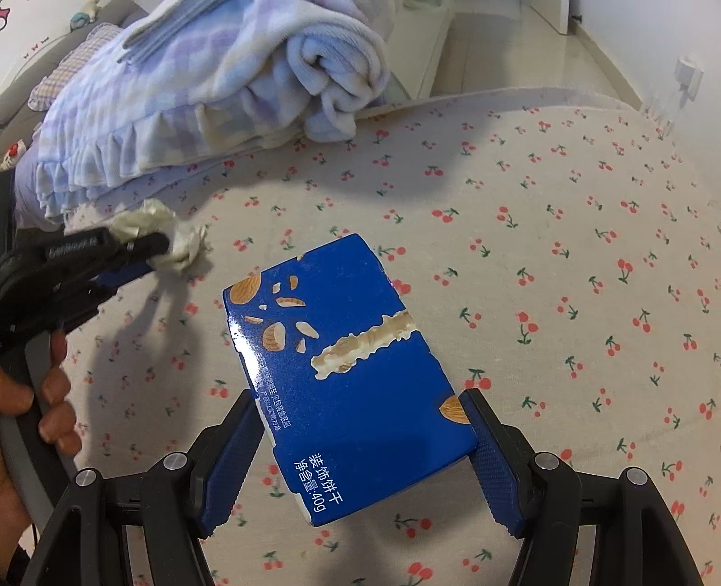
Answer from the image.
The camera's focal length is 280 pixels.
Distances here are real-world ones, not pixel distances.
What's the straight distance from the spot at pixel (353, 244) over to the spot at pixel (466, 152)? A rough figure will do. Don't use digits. One hundred forty-two millimetres.
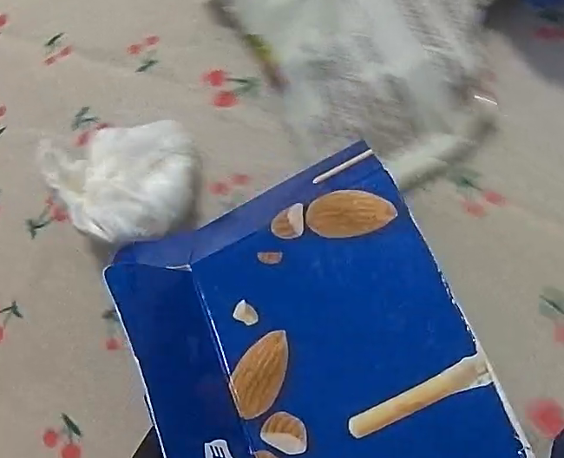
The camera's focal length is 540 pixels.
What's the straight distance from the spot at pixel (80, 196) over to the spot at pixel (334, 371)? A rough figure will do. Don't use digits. One hundred twenty-nine millimetres.
